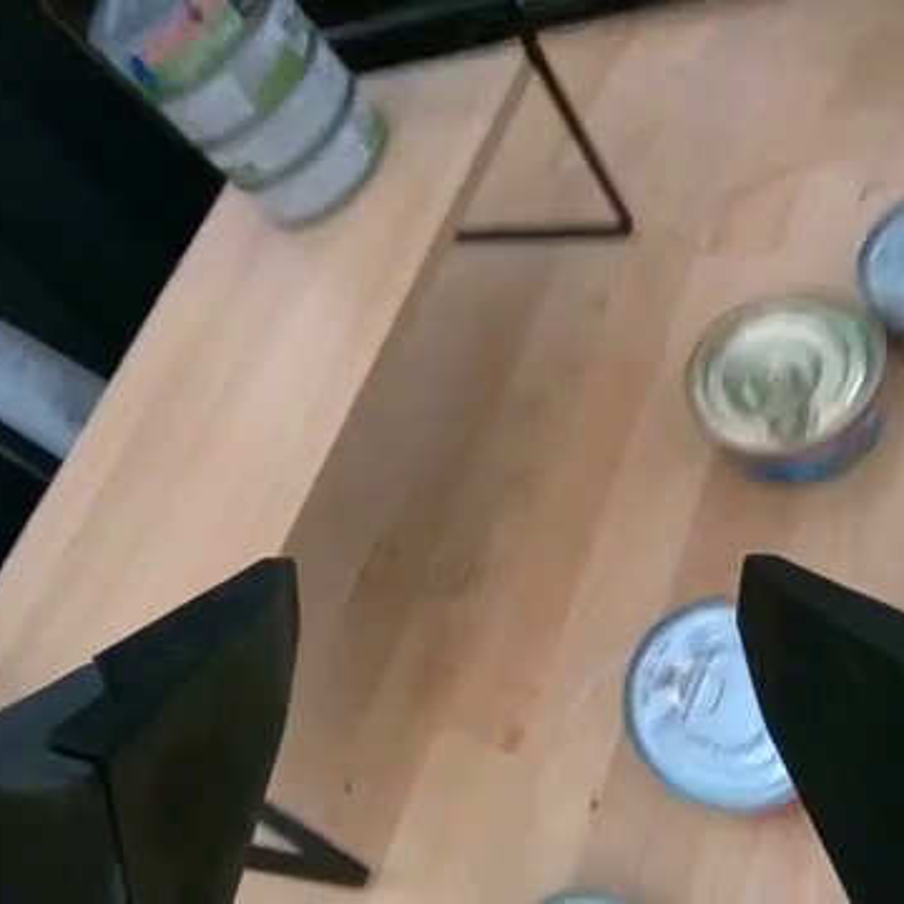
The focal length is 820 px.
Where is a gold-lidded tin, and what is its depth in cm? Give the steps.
Position in the image: (789, 355)
Opposite edges: (785, 297), (785, 480)
Size in the image = 480 − 297 = 183 px
Real size ≈ 8.7 cm
Depth = focal length × real size ÷ size in the image = 820 × 8.7 ÷ 183 = 39.0 cm
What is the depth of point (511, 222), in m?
0.58
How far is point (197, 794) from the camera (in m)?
0.07
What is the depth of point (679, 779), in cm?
32.5
